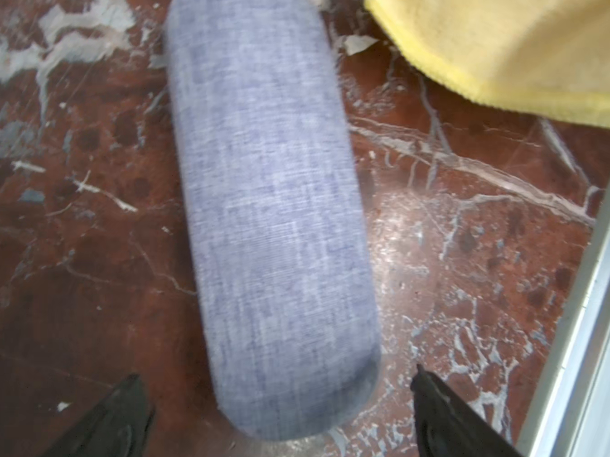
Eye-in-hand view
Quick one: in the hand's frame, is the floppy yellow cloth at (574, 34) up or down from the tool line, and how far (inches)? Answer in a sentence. The TCP, moving up or down in the tool frame to center on the floppy yellow cloth, needs to go 3.7 inches up.
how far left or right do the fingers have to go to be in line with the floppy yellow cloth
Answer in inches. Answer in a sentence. For the fingers to line up with the floppy yellow cloth, the hand should shift 3.7 inches right.
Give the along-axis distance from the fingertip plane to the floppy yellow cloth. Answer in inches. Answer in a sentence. The fingertips would draw level with the floppy yellow cloth after a forward move of 1.9 inches.
